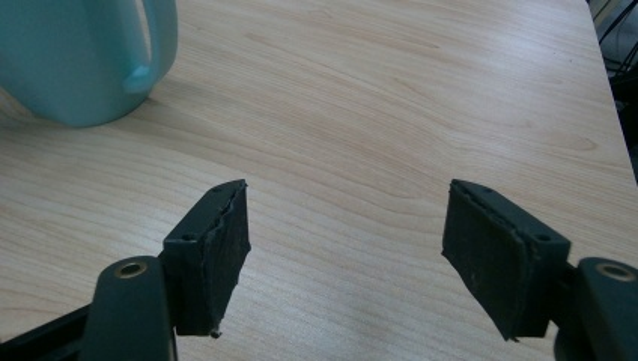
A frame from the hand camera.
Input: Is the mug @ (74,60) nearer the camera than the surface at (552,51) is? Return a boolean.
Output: True
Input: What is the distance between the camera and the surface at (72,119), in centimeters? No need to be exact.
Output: 18 cm
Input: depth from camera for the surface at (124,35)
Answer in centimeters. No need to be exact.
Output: 15 cm
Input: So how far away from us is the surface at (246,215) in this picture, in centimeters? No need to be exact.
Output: 10 cm
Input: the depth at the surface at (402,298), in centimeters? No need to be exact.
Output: 14 cm
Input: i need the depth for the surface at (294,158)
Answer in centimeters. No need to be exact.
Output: 18 cm
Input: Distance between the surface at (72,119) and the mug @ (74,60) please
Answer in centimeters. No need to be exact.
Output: 4 cm
